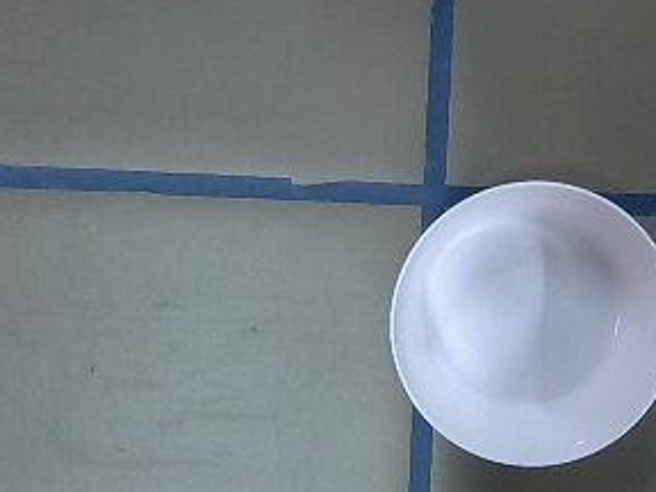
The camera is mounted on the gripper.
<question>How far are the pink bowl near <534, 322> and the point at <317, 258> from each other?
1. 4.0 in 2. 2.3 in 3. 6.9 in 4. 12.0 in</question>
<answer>1</answer>
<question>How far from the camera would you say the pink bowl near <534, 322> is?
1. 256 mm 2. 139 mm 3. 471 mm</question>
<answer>3</answer>
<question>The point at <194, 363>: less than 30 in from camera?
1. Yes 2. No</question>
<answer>1</answer>
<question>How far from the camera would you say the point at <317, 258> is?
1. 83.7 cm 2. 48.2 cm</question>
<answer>2</answer>
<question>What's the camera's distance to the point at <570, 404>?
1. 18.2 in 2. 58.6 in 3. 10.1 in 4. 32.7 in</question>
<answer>1</answer>
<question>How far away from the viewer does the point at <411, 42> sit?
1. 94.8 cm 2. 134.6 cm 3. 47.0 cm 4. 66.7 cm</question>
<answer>3</answer>
